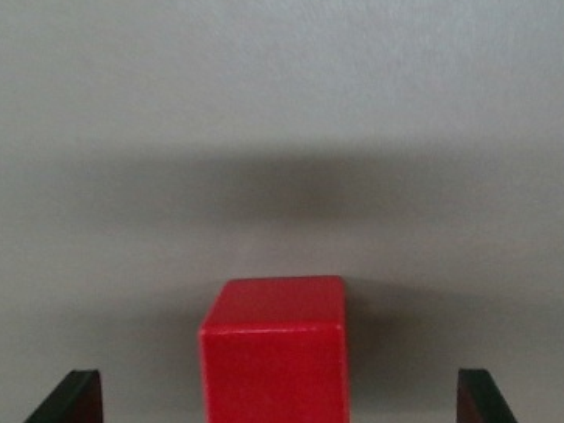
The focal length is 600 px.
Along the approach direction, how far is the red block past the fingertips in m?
around 0.033 m
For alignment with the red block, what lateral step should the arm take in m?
0.004 m to the left
